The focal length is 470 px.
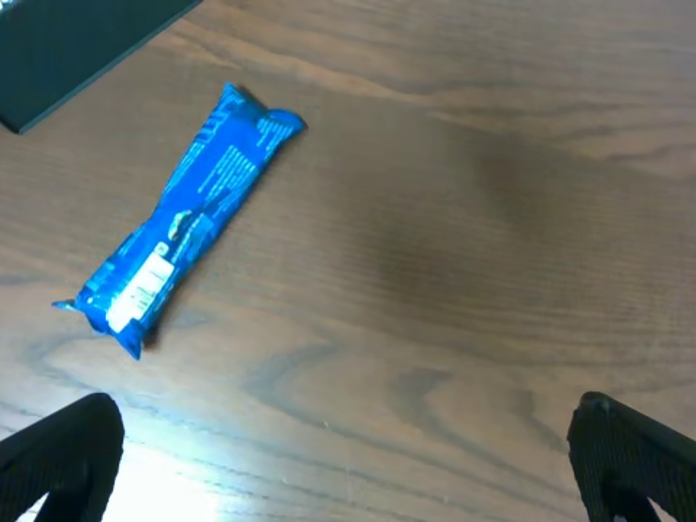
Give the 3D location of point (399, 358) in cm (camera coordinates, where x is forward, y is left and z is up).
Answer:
(30.9, -3.3, -6.4)

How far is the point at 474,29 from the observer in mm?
371

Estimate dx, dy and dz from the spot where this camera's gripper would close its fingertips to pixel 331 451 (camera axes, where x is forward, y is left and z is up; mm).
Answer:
(197, 8, -84)

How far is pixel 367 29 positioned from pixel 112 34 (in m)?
0.183

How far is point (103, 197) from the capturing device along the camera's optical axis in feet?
1.019

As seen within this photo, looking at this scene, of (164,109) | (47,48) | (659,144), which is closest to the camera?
(47,48)

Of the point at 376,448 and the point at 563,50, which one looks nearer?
the point at 376,448

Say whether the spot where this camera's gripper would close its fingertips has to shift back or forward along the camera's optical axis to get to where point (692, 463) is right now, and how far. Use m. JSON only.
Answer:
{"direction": "back", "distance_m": 0.029}

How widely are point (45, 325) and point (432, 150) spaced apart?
0.933 feet

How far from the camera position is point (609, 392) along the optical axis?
1.044ft

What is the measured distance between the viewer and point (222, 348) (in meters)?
0.298

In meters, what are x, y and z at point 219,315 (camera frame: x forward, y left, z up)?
(0.302, 0.083, -0.035)

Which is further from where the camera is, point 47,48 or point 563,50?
point 563,50

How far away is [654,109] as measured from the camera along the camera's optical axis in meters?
0.373

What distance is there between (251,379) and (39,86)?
0.777ft

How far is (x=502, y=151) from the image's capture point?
35.0 centimetres

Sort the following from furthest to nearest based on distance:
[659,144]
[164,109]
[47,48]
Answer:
[659,144]
[164,109]
[47,48]

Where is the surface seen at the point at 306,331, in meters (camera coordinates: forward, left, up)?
(0.306, 0.027, -0.046)

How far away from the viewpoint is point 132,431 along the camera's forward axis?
0.925 ft

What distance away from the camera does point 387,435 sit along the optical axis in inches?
11.71

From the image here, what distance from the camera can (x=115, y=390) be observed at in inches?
11.26

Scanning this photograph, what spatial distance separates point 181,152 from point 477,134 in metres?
0.214

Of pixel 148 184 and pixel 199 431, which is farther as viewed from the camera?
pixel 148 184

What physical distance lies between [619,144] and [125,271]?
0.362 metres

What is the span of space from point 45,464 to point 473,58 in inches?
14.86

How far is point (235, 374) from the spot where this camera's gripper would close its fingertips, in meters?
0.215

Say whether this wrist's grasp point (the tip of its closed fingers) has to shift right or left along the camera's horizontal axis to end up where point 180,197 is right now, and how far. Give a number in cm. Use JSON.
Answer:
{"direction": "left", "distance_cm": 9.7}
